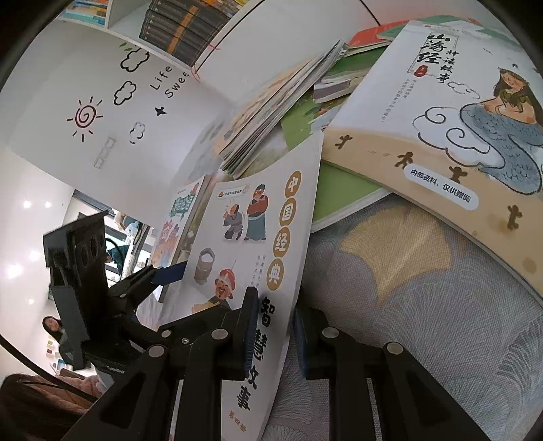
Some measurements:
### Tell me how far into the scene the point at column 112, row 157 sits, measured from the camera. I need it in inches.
Around 45.0 inches.

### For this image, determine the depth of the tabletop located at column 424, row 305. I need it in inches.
Around 2.8 inches.

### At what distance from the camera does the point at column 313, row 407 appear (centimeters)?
Around 8.5 centimeters.

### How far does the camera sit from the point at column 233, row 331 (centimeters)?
Around 8.2 centimeters.

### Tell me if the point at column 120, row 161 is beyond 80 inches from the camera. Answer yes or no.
No.

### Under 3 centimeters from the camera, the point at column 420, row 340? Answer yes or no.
No.

